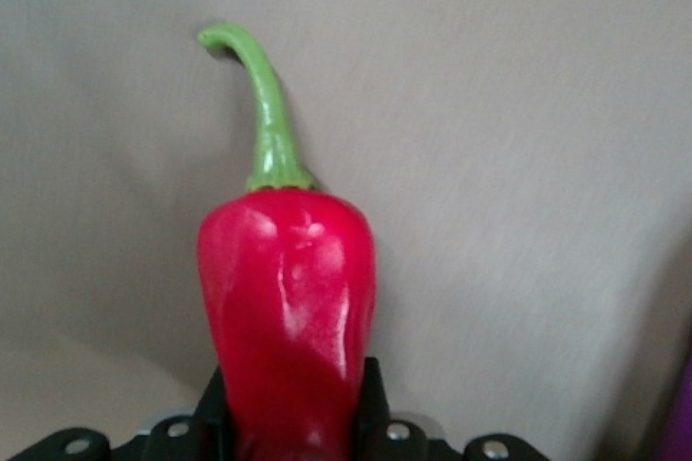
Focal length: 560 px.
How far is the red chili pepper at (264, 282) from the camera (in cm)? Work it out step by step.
Actual size ~ 3.9 cm
Edges: (201, 282), (376, 282)
Size in pixels = 376 - 201 = 175 px
Distance from the camera = focal length * actual size / size in pixels = 560 * 3.9 / 175 = 12.5 cm
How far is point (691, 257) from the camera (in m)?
0.162
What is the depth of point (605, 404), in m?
0.166
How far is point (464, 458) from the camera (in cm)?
11.0
